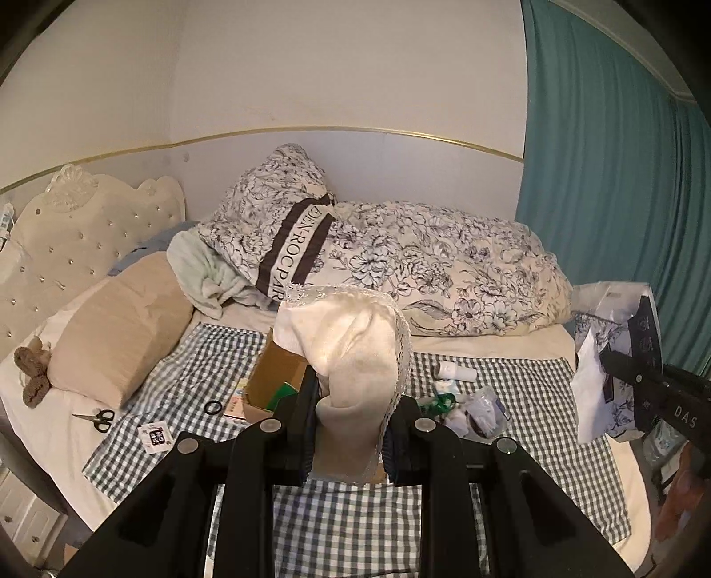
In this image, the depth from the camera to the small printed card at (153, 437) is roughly 0.372 m.
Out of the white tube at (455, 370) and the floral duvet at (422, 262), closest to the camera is the white tube.
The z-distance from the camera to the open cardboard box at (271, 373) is 0.450 m.
